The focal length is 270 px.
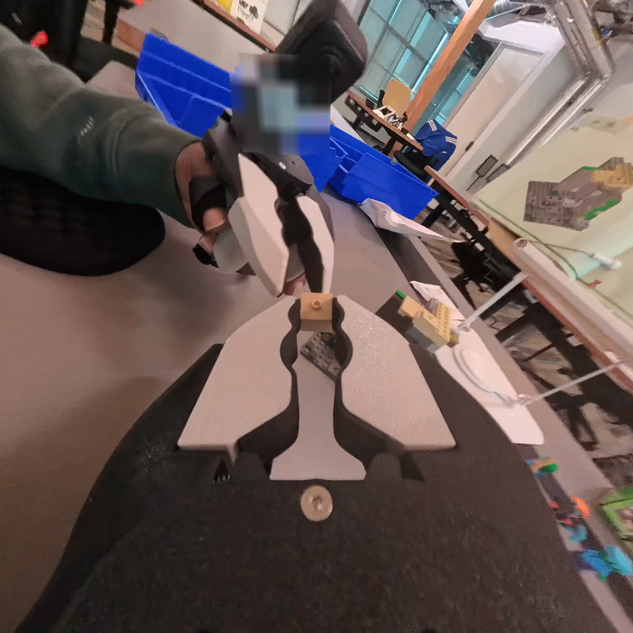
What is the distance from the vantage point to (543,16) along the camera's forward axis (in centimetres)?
367.0

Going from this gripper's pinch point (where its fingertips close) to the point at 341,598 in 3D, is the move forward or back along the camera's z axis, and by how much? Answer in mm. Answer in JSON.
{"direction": "back", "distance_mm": 105}

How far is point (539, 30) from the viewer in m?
3.744

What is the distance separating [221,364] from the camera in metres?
0.086

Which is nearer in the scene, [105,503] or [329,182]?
[105,503]

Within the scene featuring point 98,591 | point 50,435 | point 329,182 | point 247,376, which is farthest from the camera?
point 329,182

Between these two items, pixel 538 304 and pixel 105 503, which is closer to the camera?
pixel 105 503

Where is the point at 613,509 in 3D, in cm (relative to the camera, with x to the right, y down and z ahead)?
(36.8, 23.9, 32.9)

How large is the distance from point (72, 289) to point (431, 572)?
0.880 ft

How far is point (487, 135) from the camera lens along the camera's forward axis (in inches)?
166.39

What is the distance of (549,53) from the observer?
3593mm

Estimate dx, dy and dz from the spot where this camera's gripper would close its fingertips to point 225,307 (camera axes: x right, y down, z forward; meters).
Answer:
(-0.091, -0.001, 0.121)

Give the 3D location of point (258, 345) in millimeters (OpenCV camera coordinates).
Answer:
(-20, 10, 94)

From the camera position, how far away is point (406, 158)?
11.712 feet

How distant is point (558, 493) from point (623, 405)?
1481mm

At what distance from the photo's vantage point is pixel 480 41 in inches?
184.37

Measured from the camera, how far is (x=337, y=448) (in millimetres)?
226

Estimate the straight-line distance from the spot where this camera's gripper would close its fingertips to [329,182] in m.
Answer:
0.648

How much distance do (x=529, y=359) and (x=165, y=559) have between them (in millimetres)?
3057

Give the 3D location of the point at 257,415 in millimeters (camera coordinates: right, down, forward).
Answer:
(-15, 26, 70)

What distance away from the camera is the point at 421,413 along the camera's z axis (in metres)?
0.070

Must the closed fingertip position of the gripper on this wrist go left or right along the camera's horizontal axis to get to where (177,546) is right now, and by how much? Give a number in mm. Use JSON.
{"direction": "left", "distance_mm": 23}

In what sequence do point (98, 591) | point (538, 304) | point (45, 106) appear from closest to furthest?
point (98, 591) < point (45, 106) < point (538, 304)

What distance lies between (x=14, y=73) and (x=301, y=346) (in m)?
0.308

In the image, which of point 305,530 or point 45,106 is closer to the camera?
point 305,530

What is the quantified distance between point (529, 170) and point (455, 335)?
30.5 centimetres
